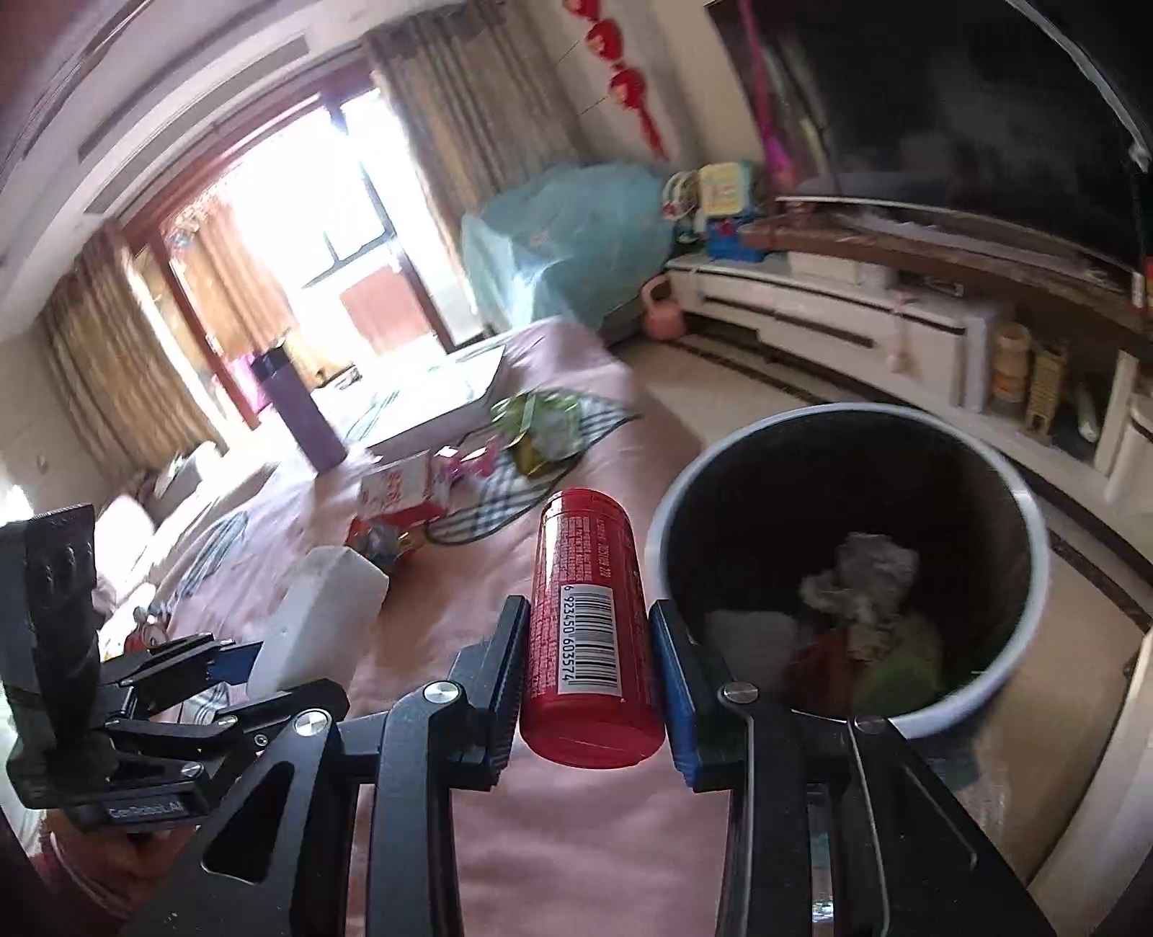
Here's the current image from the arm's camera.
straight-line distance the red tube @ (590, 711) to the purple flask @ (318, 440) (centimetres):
60.4
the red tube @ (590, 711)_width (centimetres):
2.8
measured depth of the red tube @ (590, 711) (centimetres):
8.2
